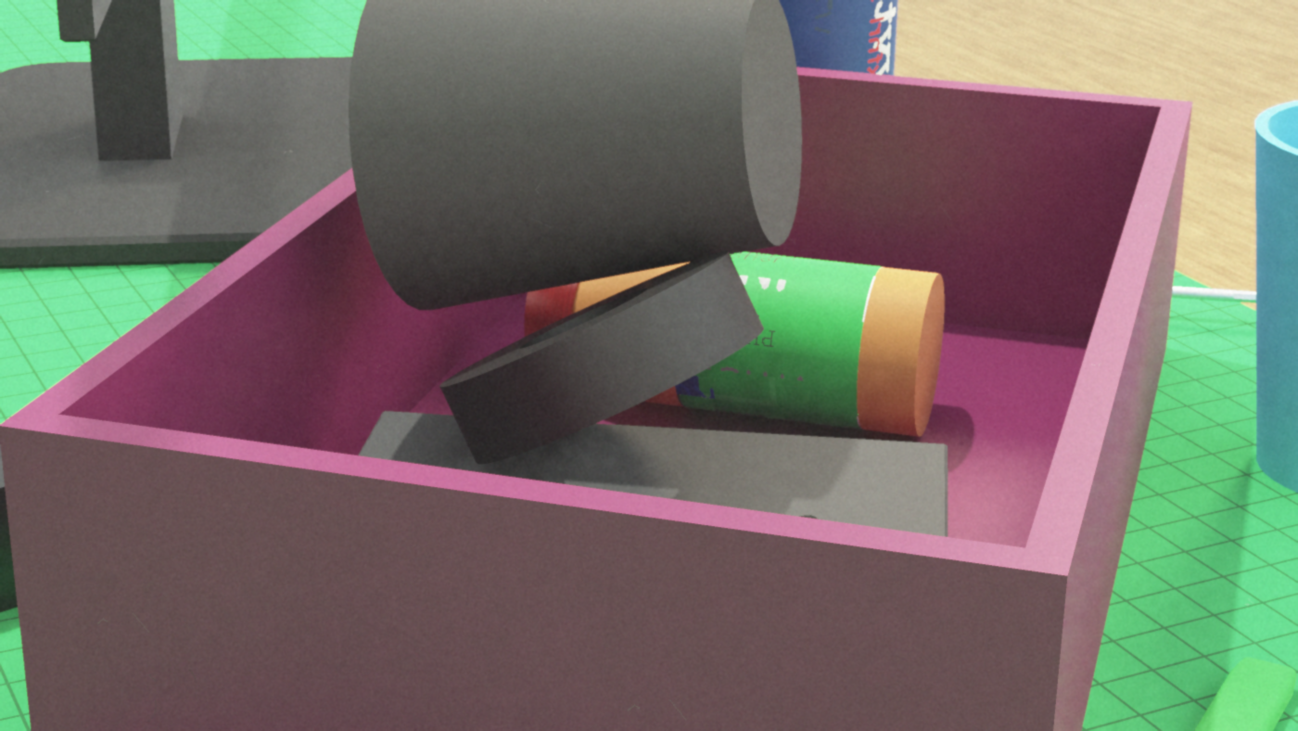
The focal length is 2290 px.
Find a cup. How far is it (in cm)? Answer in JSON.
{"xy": [568, 139], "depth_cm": 50.9}
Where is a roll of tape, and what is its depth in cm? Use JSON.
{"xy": [603, 359], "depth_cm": 47.9}
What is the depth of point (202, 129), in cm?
83.3
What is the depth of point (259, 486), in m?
0.419
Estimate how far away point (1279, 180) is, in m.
0.556
